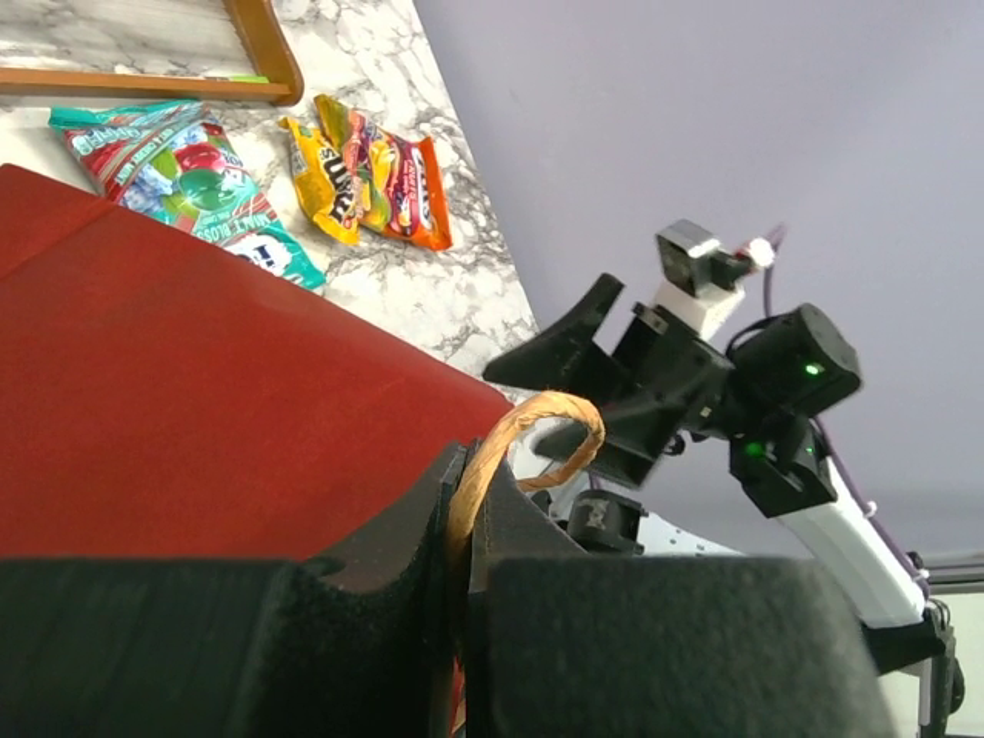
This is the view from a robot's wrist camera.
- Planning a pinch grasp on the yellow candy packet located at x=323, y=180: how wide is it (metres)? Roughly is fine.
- Around 0.05m across.
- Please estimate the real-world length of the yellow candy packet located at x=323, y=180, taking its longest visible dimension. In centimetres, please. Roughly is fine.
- I'd guess 11cm.
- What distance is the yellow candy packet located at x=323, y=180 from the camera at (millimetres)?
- The depth is 543mm.
